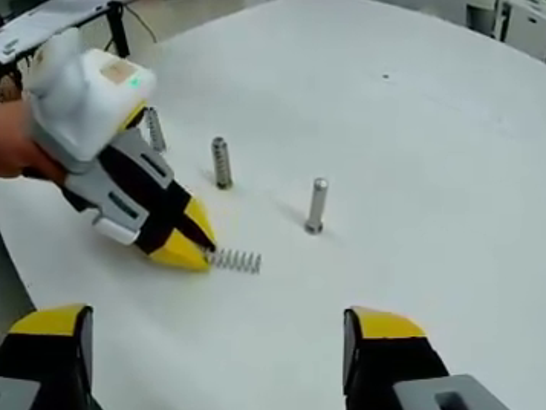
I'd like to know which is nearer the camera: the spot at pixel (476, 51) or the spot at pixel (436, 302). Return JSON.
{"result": "spot at pixel (436, 302)"}

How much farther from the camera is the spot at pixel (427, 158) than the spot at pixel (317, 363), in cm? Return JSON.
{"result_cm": 15.0}

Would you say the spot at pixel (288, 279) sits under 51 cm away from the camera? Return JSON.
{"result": true}

